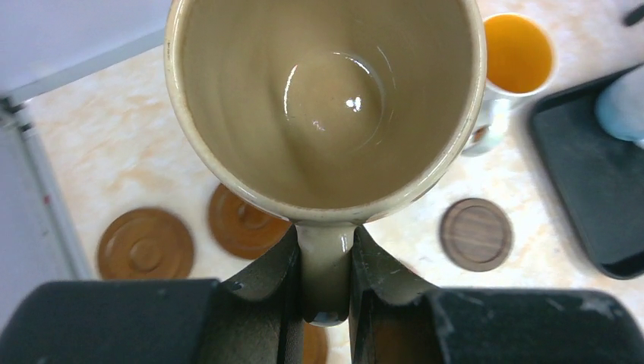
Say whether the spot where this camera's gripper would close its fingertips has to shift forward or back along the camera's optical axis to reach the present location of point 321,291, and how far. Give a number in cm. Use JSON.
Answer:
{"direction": "back", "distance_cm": 4.2}

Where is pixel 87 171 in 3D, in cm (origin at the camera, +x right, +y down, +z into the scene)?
(-29.5, -1.3, 40.0)

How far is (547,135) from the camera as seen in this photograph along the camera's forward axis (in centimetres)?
43.1

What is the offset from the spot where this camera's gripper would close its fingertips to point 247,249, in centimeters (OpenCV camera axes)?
(-9.4, 6.0, 23.4)

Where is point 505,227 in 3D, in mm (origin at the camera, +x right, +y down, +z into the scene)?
(221, 57, 404)

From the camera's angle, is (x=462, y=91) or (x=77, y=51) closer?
(x=462, y=91)

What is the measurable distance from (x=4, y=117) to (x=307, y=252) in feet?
1.72

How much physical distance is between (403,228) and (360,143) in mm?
281

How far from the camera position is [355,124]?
0.488 ft

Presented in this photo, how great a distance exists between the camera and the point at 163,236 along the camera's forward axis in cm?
38.4

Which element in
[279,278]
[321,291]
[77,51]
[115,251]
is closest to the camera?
[279,278]

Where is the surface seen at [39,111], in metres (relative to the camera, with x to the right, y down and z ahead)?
(-0.365, -0.089, 0.410)

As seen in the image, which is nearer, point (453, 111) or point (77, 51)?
point (453, 111)

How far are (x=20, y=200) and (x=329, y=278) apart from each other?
0.48 meters

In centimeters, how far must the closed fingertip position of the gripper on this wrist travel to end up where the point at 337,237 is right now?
4.6

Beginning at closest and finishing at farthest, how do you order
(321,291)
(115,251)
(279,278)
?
(279,278) < (321,291) < (115,251)

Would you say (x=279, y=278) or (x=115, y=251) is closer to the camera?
(x=279, y=278)

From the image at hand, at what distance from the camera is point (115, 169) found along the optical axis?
40.2 centimetres

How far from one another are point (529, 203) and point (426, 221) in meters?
0.14

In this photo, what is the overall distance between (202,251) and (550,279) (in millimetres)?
427

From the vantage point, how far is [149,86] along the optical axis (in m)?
0.42

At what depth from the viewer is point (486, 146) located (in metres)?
0.33

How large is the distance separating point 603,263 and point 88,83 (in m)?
0.69

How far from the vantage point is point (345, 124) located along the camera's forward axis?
0.15 metres

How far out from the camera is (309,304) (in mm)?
109

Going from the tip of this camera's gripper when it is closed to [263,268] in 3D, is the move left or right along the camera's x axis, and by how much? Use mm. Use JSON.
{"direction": "left", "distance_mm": 17}

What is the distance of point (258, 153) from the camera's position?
123mm
